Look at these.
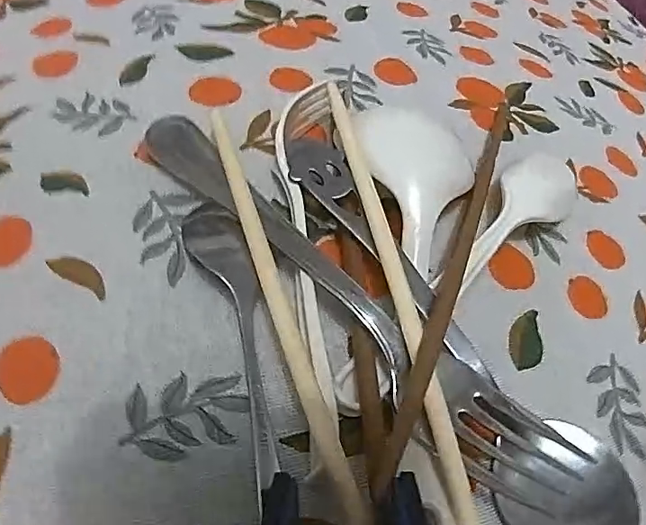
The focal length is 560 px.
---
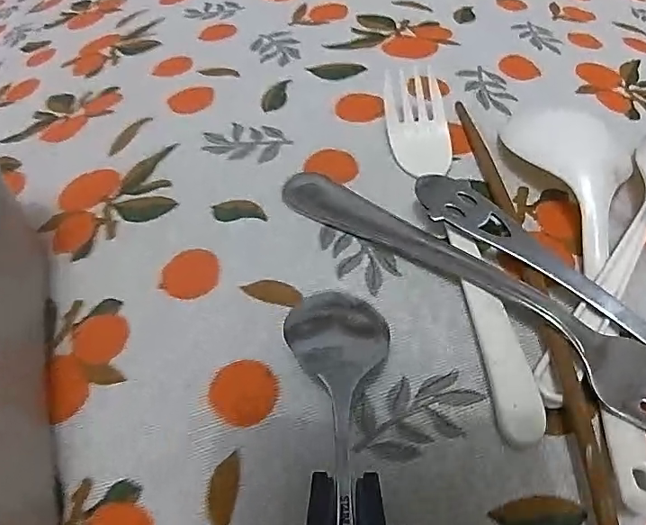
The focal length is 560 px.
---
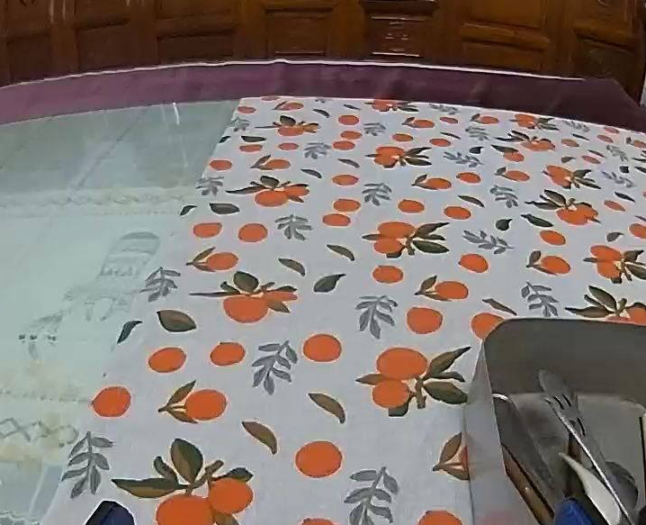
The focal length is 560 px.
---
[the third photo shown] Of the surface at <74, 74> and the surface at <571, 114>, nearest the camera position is the surface at <571, 114>.
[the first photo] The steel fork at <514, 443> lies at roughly 6 inches from the camera.
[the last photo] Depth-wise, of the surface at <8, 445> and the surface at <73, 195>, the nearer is the surface at <8, 445>.
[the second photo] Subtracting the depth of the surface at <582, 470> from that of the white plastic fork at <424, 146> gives 3 inches.
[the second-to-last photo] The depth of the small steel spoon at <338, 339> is 6 inches.
